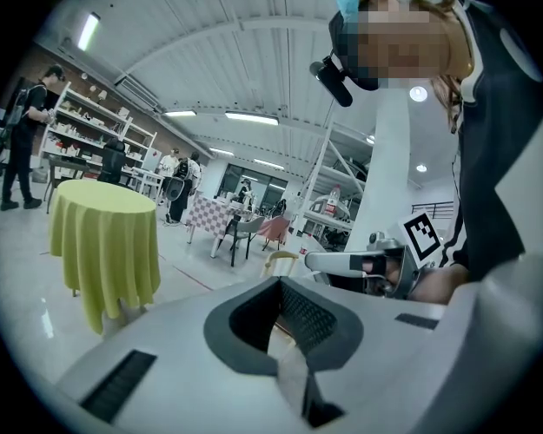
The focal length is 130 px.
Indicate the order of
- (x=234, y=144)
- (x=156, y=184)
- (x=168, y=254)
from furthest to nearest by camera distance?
(x=234, y=144) → (x=156, y=184) → (x=168, y=254)

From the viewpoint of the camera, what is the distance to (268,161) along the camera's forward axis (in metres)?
4.43

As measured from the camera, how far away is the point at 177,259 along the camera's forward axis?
52.50 inches

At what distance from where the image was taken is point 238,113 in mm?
2138

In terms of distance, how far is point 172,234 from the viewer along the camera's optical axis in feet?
6.04

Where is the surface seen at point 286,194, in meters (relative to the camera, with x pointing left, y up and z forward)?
(-0.528, 0.797, 4.588)

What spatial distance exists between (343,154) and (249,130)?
118.21 inches

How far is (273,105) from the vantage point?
207.3 cm

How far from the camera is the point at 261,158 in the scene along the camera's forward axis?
445.7cm

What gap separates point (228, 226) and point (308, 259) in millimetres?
1682

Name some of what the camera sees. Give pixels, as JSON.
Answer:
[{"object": "yellow-green cloth", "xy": [103, 240]}]

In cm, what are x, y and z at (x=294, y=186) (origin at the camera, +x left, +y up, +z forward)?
(-83.0, 109.7, 448.3)

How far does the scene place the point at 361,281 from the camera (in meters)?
0.14

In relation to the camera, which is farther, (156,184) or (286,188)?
(286,188)

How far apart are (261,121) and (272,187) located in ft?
8.24

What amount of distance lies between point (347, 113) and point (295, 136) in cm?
147.8

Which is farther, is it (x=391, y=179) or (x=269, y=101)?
(x=269, y=101)

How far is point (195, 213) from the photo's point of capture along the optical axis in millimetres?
1767
